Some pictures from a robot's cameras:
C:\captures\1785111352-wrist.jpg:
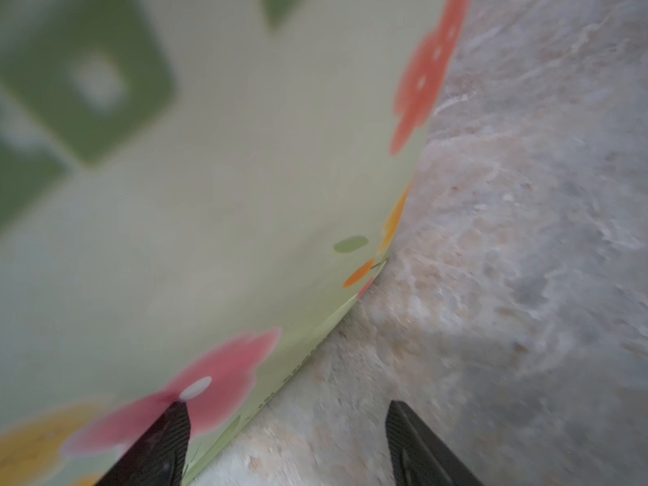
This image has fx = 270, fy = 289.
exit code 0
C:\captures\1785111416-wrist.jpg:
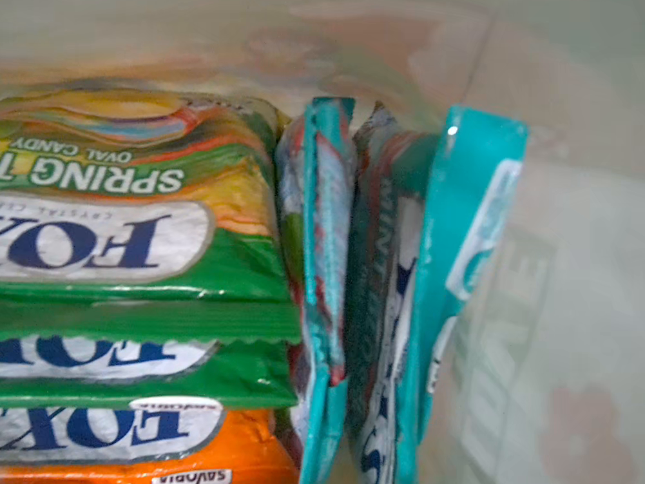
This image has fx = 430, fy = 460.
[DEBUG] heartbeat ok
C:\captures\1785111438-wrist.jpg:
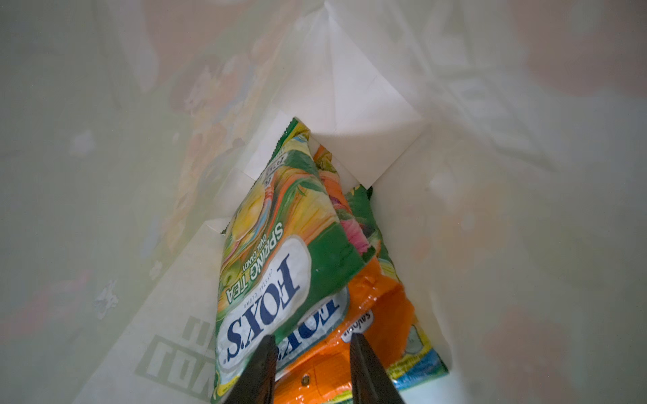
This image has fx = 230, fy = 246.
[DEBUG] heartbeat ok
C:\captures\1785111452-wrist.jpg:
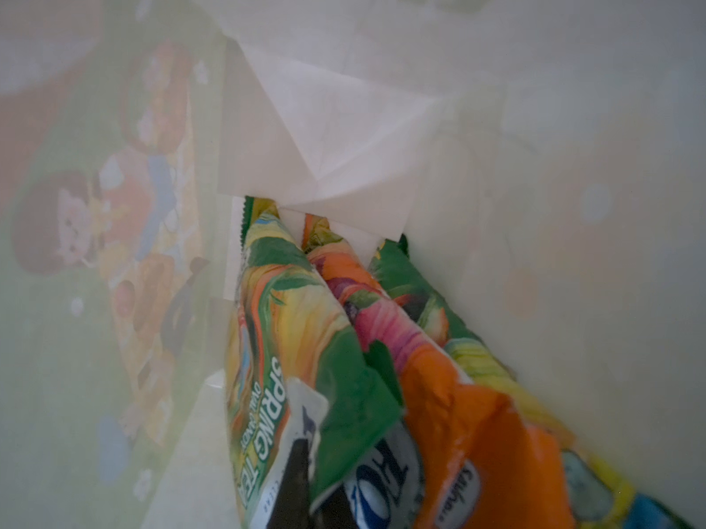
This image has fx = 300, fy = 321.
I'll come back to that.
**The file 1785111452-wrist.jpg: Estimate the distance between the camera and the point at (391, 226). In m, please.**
About 0.198 metres.

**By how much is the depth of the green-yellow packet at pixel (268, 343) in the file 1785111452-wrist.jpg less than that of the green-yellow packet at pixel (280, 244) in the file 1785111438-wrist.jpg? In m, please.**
0.025 metres.

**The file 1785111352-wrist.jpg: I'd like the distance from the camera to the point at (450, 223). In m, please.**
About 0.195 metres.

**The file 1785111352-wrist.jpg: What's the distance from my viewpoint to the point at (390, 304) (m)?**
About 0.177 metres.

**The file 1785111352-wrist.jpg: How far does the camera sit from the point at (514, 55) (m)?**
About 0.257 metres.

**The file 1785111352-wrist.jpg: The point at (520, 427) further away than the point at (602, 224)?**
Nope.

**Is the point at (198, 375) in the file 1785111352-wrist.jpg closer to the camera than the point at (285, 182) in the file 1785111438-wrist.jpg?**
Yep.

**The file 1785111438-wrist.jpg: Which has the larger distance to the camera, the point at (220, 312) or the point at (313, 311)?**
The point at (220, 312).

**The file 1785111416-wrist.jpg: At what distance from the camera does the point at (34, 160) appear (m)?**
About 0.115 metres.

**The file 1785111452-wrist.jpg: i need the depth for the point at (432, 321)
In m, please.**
About 0.152 metres.

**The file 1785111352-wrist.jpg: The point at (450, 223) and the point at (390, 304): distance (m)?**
About 0.065 metres.

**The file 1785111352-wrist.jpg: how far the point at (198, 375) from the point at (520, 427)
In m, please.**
About 0.144 metres.

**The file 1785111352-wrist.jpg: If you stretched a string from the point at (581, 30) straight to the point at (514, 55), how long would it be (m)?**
About 0.041 metres.

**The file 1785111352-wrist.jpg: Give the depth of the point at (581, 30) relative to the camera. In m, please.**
About 0.250 metres.

